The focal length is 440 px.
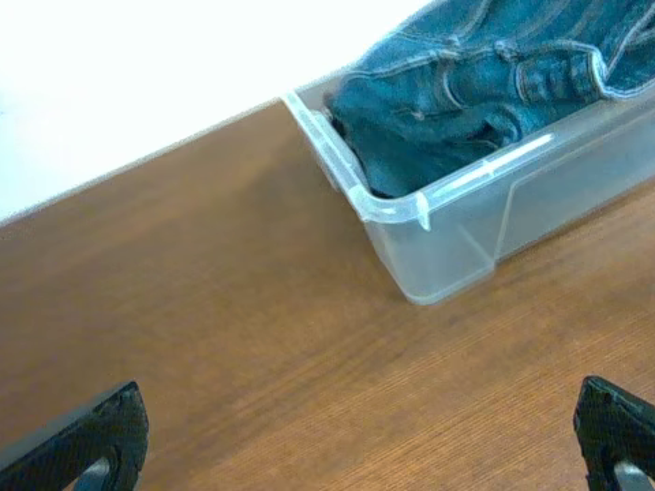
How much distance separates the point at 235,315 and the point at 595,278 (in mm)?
297

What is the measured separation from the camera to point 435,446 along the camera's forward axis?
28.3 cm

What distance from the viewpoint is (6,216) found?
1.954 feet

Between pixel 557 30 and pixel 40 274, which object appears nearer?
pixel 557 30

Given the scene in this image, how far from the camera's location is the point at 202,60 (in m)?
0.553

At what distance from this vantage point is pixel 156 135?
0.595m

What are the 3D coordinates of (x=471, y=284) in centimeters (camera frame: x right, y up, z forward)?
(11.6, -3.1, 34.9)

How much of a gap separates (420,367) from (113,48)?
0.477 m

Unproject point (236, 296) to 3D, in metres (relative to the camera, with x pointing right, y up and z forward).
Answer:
(-0.082, -0.047, 0.411)

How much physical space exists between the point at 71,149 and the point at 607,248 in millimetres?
599

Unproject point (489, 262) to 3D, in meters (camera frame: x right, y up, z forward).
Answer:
(0.128, -0.014, 0.341)

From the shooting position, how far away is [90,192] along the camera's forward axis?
587mm

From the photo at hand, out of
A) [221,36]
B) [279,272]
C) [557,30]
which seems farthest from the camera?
[221,36]

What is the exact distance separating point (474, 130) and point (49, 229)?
51.8 cm

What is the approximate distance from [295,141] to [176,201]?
0.154 metres

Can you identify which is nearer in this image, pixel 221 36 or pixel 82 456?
pixel 82 456

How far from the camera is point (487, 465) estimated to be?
0.878 ft

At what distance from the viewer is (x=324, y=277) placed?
15.60 inches

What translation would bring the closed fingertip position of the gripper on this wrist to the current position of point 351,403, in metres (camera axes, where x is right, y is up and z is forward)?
(0.011, -0.079, 0.223)

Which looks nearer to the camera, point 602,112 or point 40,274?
point 602,112

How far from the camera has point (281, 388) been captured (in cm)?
34.1

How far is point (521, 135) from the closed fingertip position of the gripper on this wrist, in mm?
196

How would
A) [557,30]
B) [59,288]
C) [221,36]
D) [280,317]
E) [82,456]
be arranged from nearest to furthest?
[82,456], [557,30], [280,317], [59,288], [221,36]

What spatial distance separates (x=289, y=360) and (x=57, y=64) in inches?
16.53

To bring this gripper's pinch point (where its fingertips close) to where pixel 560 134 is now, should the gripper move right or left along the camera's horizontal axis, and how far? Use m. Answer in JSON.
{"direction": "right", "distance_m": 0.124}

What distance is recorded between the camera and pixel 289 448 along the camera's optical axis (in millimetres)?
310

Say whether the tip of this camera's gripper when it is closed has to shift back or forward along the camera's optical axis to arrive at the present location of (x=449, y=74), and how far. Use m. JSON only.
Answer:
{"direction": "forward", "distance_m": 0.171}
